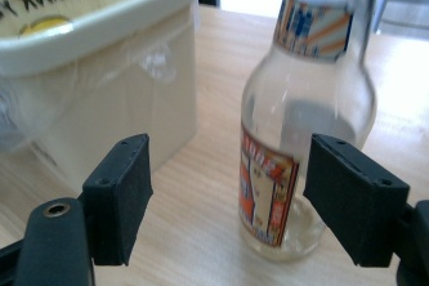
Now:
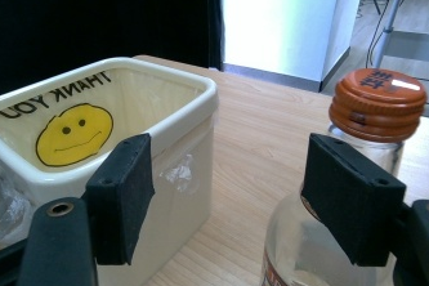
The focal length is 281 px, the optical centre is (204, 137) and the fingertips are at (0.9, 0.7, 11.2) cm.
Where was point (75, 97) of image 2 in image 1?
[47, 8]
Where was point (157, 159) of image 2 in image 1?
[129, 42]
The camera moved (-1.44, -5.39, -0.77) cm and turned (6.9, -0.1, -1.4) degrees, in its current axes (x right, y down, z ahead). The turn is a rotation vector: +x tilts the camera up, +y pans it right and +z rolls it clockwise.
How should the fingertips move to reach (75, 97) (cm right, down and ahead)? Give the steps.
In image 1: (47, 8)
Lens distortion: small
Without the rotation = (47, 8) rotated by (-6.9, 0.1, 1.4) degrees = (58, 44)
Shift in y = 44 - 97 = -53 px
Pixels from centre = 44 - 137 = -93 px
Depth = (focal length * move down - pixels from centre * move ahead) / shift = (281 * (-5.39) - (-93) * (-0.77)) / (-53) = (-1514.59 - 71.61) / (-53) = -1586.2 / (-53) = 29.9 cm
Right of the camera = (x - centre x) * depth / focal length = (75 - 204) * 29.9 / 281 = -13.7 cm
Down from the camera = (y - centre y) * depth / focal length = (97 - 137) * 29.9 / 281 = -4.3 cm
Offset = (right, down, depth) - fingertips = (-13.7, -4.3, 29.9) - (0.9, 0.7, 11.2) = (-14.6, -5.0, 18.7) cm
Is that point where the fingertips would close? no
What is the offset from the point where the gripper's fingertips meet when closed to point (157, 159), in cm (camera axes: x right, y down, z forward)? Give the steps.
In image 1: (129, 42)
Lens distortion: small
Without the rotation = (129, 42) rotated by (-6.9, 0.1, 1.4) degrees = (134, 77)
Shift in y = 77 - 159 = -82 px
Pixels from centre = 77 - 137 = -60 px
Depth = (focal length * move down - pixels from centre * move ahead) / shift = (281 * (-5.39) - (-60) * (-0.77)) / (-82) = (-1514.59 - 46.2) / (-82) = -1560.79 / (-82) = 19.0 cm
Right of the camera = (x - centre x) * depth / focal length = (157 - 204) * 19.0 / 281 = -3.2 cm
Down from the camera = (y - centre y) * depth / focal length = (159 - 137) * 19.0 / 281 = 1.5 cm
Offset = (right, down, depth) - fingertips = (-3.2, 1.5, 19.0) - (0.9, 0.7, 11.2) = (-4.1, 0.8, 7.8) cm
Is that point where the fingertips would close? no
